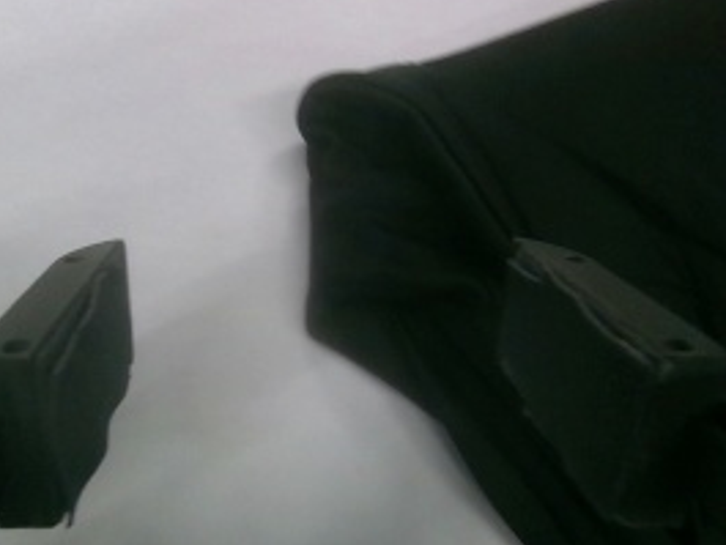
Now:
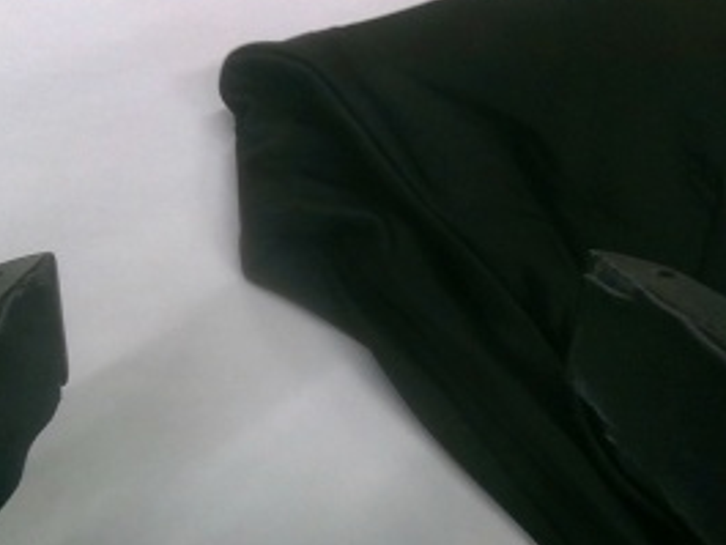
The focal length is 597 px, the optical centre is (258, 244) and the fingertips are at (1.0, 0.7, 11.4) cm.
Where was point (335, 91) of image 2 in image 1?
[429, 122]
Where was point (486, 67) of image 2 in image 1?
[581, 106]
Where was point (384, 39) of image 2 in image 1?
[472, 72]
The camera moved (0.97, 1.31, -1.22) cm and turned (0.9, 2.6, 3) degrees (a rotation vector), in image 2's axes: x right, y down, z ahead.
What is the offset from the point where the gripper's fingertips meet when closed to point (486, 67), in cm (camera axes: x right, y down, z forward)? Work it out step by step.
Match in image 1: (581, 106)
Lens distortion: small
Corrected for the turn = (581, 106) rotated by (-0.9, -2.6, -3) degrees = (539, 103)
Disparity in x = 539 - 486 = 53 px
Pixels from centre = 539 - 258 = 281 px
Depth = (focal length * move right - pixels from centre * move ahead) / disparity = (597 * 0.97 - 281 * (-1.22)) / 53 = (579.09 - (-342.82)) / 53 = 921.91 / 53 = 17.4 cm
Right of the camera = (x - centre x) * depth / focal length = (486 - 258) * 17.4 / 597 = 6.6 cm
Down from the camera = (y - centre y) * depth / focal length = (67 - 244) * 17.4 / 597 = -5.2 cm
From the fingertips = (right, down, depth) - fingertips = (6.6, -5.2, 17.4) - (1.0, 0.7, 11.4) = (5.6, -5.9, 6.0) cm
If I closed now, would that point be between the fingertips? no
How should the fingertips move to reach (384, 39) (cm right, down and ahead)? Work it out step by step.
Match in image 1: (472, 72)
Lens distortion: small
Corrected for the turn = (472, 72) rotated by (-0.9, -2.6, -3) degrees = (432, 75)
Disparity in x = 432 - 384 = 48 px
Pixels from centre = 432 - 258 = 174 px
Depth = (focal length * move right - pixels from centre * move ahead) / disparity = (597 * 0.97 - 174 * (-1.22)) / 48 = (579.09 - (-212.28)) / 48 = 791.37 / 48 = 16.5 cm
Right of the camera = (x - centre x) * depth / focal length = (384 - 258) * 16.5 / 597 = 3.5 cm
Down from the camera = (y - centre y) * depth / focal length = (39 - 244) * 16.5 / 597 = -5.7 cm
From the fingertips = (right, down, depth) - fingertips = (3.5, -5.7, 16.5) - (1.0, 0.7, 11.4) = (2.5, -6.4, 5.1) cm
If I closed now, would that point be between the fingertips? no
